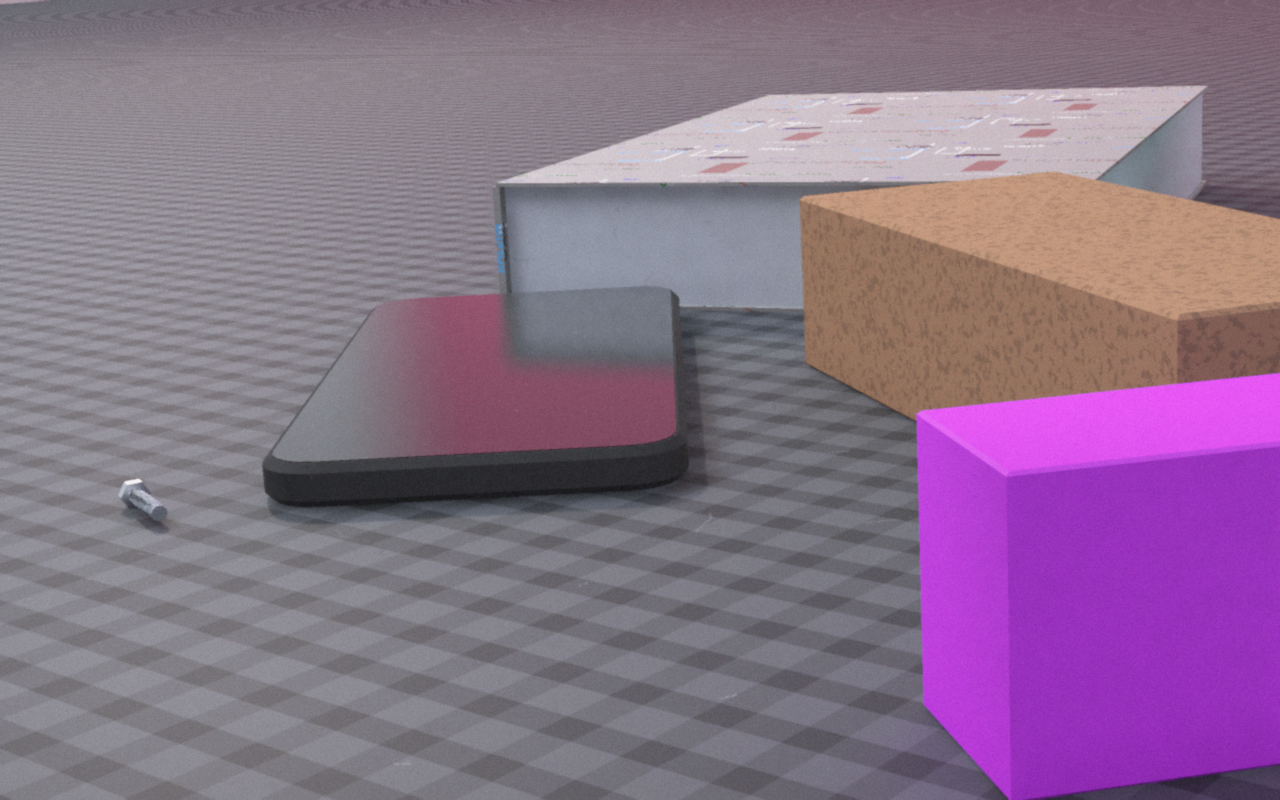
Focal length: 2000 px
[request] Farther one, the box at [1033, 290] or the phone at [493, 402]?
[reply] phone
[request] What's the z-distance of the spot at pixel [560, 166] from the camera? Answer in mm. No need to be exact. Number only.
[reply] 548
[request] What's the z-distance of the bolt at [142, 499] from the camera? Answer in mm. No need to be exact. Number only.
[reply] 351
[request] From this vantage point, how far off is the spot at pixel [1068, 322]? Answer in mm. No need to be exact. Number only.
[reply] 321
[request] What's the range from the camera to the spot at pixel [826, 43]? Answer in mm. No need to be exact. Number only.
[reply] 1472
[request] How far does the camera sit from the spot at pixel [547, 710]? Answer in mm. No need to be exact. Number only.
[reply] 256
